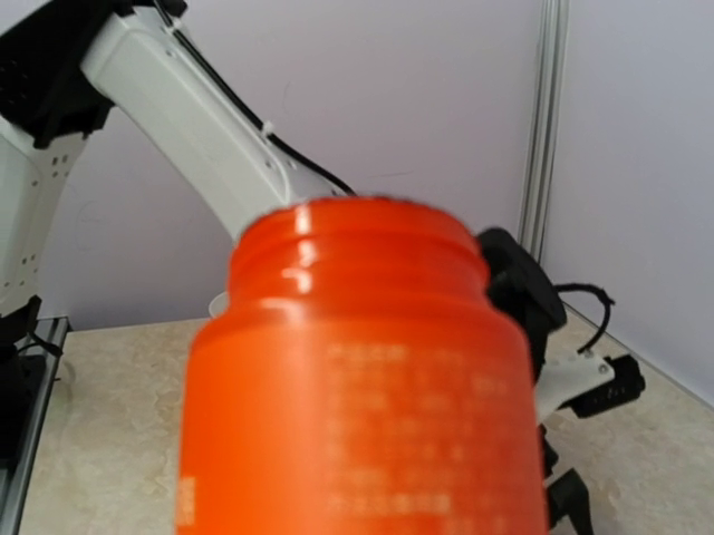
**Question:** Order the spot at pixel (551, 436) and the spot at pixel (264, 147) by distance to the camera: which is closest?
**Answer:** the spot at pixel (264, 147)

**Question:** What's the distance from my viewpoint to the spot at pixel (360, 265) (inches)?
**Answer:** 2.8 in

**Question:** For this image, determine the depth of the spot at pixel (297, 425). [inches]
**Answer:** 2.4 in

